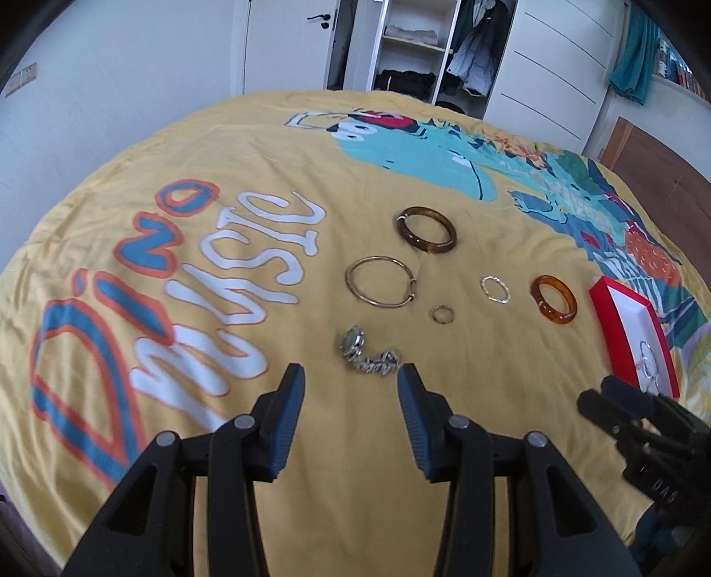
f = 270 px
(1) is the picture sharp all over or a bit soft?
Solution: it's a bit soft and grainy, though the main objects are still easy to make out.
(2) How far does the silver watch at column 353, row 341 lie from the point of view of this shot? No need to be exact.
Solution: 21 centimetres
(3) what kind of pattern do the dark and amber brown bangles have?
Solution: mottled, tortoiseshell-like
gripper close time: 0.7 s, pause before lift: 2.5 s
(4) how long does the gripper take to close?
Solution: the gripper takes 0.7 s to close.
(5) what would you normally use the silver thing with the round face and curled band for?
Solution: it looks like a wristwatch, so it's for telling the time.
